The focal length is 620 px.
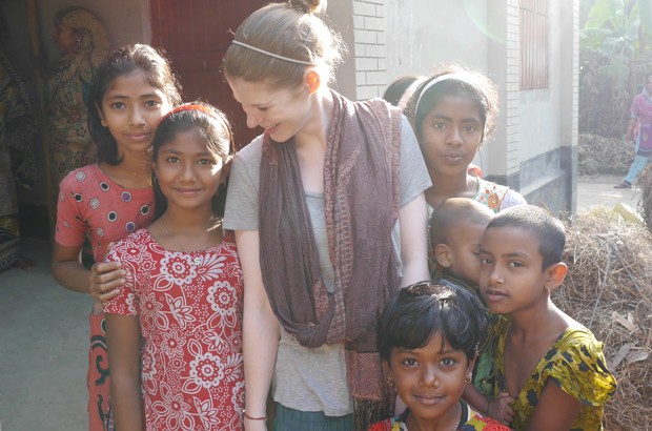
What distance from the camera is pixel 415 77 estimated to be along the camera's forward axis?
330cm

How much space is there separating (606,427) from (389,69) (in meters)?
3.61

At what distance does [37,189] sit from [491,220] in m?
5.99

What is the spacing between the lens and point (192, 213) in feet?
6.98

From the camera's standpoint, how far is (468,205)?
7.02 feet

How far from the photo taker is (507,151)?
24.8 ft

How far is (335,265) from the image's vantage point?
183cm

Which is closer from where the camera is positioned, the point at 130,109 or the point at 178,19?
the point at 130,109

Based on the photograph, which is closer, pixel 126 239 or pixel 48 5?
pixel 126 239

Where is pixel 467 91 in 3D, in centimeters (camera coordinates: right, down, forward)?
(52, -45, 228)

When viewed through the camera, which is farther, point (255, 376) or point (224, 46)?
point (224, 46)

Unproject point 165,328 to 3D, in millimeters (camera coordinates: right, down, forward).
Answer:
(-521, 367, 2014)

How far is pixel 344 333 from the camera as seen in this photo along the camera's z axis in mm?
1835

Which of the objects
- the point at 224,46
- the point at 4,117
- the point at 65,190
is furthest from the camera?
the point at 4,117

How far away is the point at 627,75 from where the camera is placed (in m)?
18.7

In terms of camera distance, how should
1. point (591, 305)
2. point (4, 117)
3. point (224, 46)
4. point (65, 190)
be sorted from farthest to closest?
point (4, 117)
point (224, 46)
point (591, 305)
point (65, 190)

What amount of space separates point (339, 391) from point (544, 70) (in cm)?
917

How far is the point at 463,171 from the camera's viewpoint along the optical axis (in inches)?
91.4

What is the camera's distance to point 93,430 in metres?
2.33

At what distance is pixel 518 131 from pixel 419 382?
7.03 meters

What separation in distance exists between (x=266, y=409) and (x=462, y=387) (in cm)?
67

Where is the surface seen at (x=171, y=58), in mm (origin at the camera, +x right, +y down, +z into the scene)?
(-1267, -1293, 5098)

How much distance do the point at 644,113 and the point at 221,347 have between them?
12.4 meters
